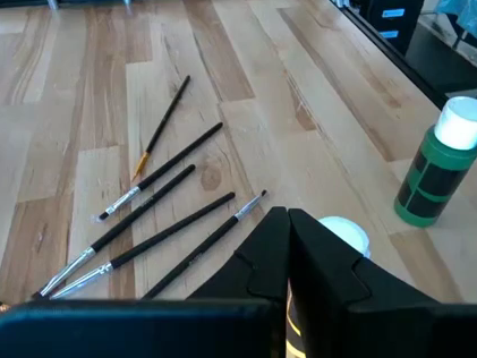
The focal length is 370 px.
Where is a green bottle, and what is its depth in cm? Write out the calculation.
Position in the image: (449, 148)
Endpoints: (419, 147), (465, 174)
Size in pixels = √((465 - 419)² + (174 - 147)²) = 53 px
Actual size ≈ 3.3 cm
Distance from the camera = focal length × actual size / size in pixels = 370 × 3.3 / 53 = 23.0 cm
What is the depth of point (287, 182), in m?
0.31
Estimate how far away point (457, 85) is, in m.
1.86
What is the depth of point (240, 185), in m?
0.30
